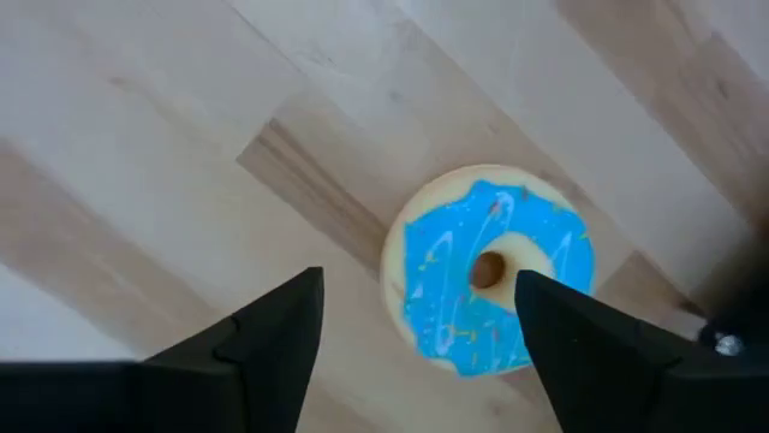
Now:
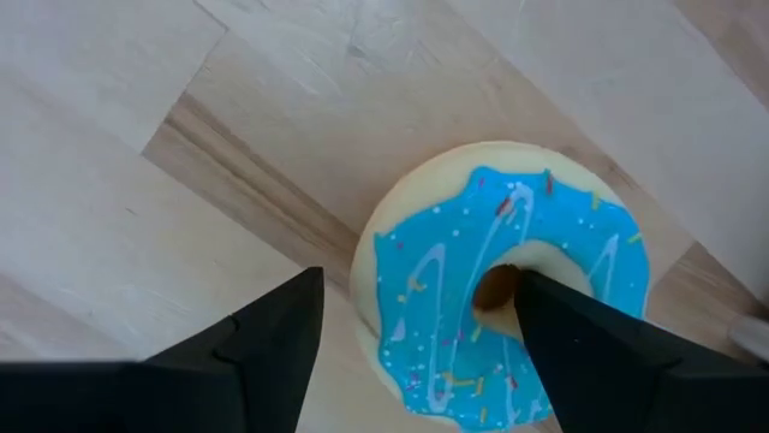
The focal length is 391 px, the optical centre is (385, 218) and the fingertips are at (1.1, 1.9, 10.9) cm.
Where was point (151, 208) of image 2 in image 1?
[239, 200]
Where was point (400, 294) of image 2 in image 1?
[420, 264]
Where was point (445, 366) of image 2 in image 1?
[449, 320]
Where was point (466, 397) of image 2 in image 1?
[463, 344]
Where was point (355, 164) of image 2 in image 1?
[388, 175]
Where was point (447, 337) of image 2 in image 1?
[451, 298]
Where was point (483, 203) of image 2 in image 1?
[480, 204]
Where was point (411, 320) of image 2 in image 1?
[427, 284]
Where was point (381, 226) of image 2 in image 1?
[409, 217]
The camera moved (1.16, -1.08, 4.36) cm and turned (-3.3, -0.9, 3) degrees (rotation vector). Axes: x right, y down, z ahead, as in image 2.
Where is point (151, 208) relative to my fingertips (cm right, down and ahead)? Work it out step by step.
Same point in image 1: (239, 200)
Lens distortion: small
Corrected for the turn = (239, 200) rotated by (3.3, 0.9, -3) degrees = (244, 185)
Disparity in x = 244 − 151 = 93 px
Pixels from centre = 244 − 385 = -141 px
Depth = (focal length × move right − pixels from centre × move ahead) ÷ disparity = (391 × 1.16 − (-141) × 4.36) ÷ 93 = (453.56 − (-614.76)) ÷ 93 = 1068.32 ÷ 93 = 11.5 cm
Right of the camera = (x − centre x) × depth ÷ focal length = (151 − 385) × 11.5 ÷ 391 = -6.9 cm
Down from the camera = (y − centre y) × depth ÷ focal length = (208 − 218) × 11.5 ÷ 391 = -0.3 cm
Offset = (right, down, depth) − fingertips = (-6.9, -0.3, 11.5) − (1.1, 1.9, 10.9) = (-8.0, -2.2, 0.6) cm
Between the fingers? no
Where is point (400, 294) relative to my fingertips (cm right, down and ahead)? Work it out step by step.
Same point in image 1: (420, 264)
Lens distortion: small
Corrected for the turn = (420, 264) rotated by (3.3, 0.9, -3) degrees = (428, 239)
Disparity in y = 239 − 294 = -55 px
Pixels from centre = 239 − 218 = 21 px
Depth = (focal length × move down − pixels from centre × move ahead) ÷ disparity = (391 × (-1.08) − 21 × 4.36) ÷ (-55) = (-422.28 − 91.56) ÷ (-55) = -513.84 ÷ (-55) = 9.3 cm
Right of the camera = (x − centre x) × depth ÷ focal length = (400 − 385) × 9.3 ÷ 391 = 0.4 cm
Down from the camera = (y − centre y) × depth ÷ focal length = (294 − 218) × 9.3 ÷ 391 = 1.8 cm
Offset = (right, down, depth) − fingertips = (0.4, 1.8, 9.3) − (1.1, 1.9, 10.9) = (-0.7, -0.1, -1.6) cm
Between the fingers? yes
